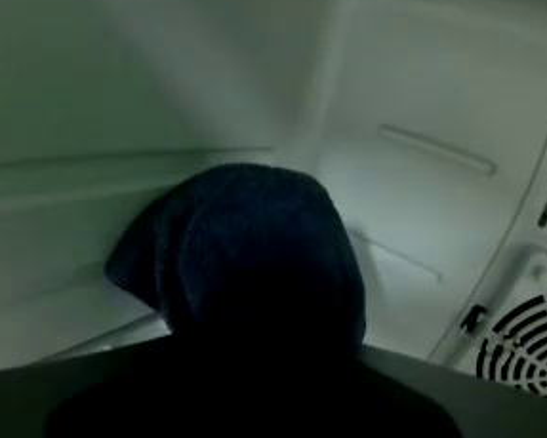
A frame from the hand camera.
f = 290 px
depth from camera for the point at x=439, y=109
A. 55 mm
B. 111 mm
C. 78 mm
B

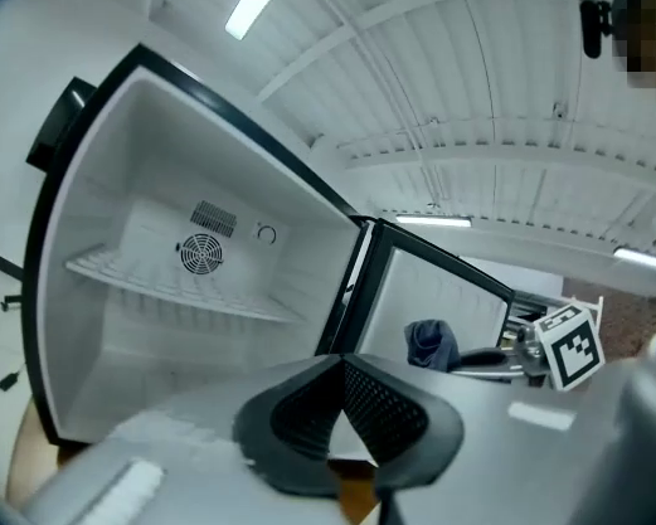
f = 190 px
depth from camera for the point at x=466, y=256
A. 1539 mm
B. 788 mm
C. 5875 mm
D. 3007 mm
D

